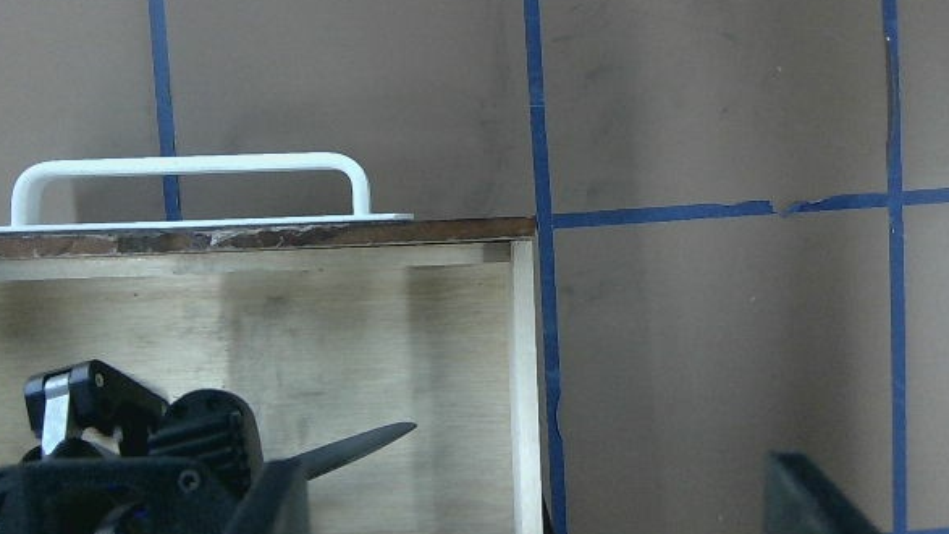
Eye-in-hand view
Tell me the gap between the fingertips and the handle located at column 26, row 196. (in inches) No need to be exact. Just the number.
12
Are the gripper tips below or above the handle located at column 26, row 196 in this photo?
below
